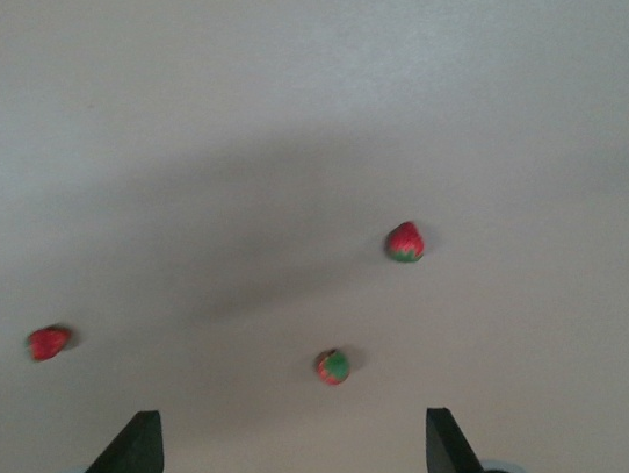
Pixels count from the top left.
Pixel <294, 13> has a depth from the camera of 36.7 centimeters.
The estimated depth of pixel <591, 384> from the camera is 46.6 centimeters.
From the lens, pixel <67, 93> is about 38.9 centimeters away.
